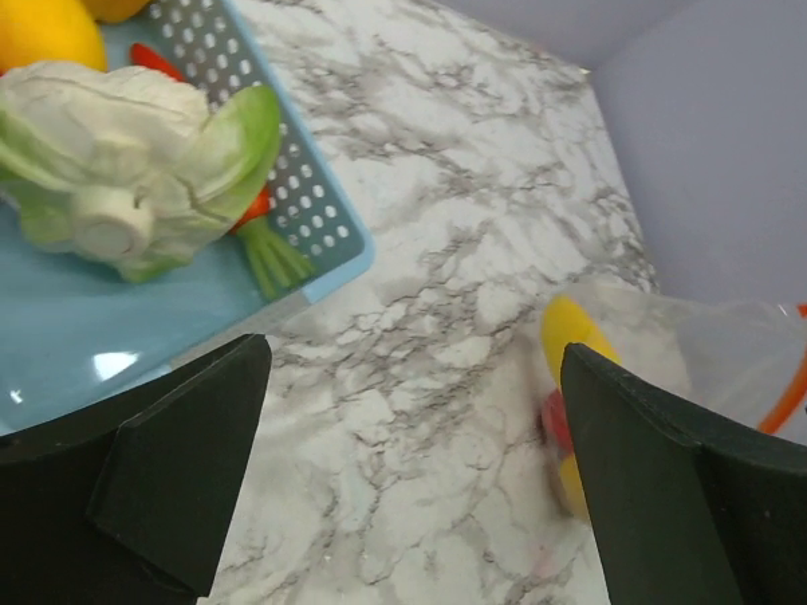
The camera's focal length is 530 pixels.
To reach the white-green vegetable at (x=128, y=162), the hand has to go left.
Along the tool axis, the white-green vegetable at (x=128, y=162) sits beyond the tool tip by 11 cm.
